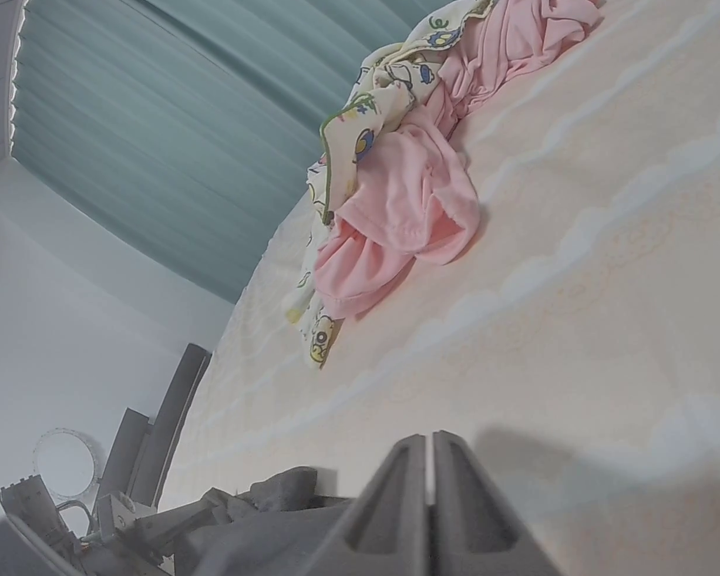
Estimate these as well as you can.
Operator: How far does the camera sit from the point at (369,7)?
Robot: I'd estimate 1022 millimeters.
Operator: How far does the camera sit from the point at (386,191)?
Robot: I'd estimate 197 millimeters.
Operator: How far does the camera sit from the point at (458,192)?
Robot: I'd estimate 178 millimeters.
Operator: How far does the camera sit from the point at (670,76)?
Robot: I'd estimate 78 millimeters.
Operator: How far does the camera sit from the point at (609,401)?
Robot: I'd estimate 64 millimeters.
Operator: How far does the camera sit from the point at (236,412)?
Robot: I'd estimate 407 millimeters.
